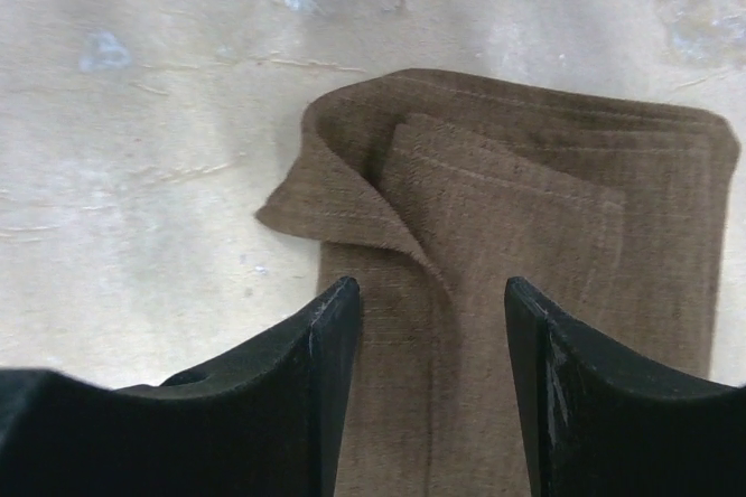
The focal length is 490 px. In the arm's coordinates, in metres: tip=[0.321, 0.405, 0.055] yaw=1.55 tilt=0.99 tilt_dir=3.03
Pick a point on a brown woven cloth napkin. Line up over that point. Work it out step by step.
Brown woven cloth napkin: at (472, 180)
Going straight down, the gripper lands at: (424, 285)
Error right in the image ~ 0.014 m
Error up in the image ~ 0.035 m
Image right, in the arm's axes = (cos(yaw), sin(yaw)) = (cos(1.55), sin(1.55)) = (0.021, 1.000)
Image up, in the arm's axes = (-sin(yaw), cos(yaw)) = (-1.000, 0.021)
Move = error right * image right + error up * image up = 0.014 * (0.021, 1.000) + 0.035 * (-1.000, 0.021) = (-0.035, 0.015) m
Goal = tip + move = (0.321, 0.405) + (-0.035, 0.015) = (0.286, 0.420) m
Length of the move = sqrt((-0.035)**2 + 0.015**2) = 0.038 m
Already lined up (within 0.02 m)? 0.038 >= 0.02, so no
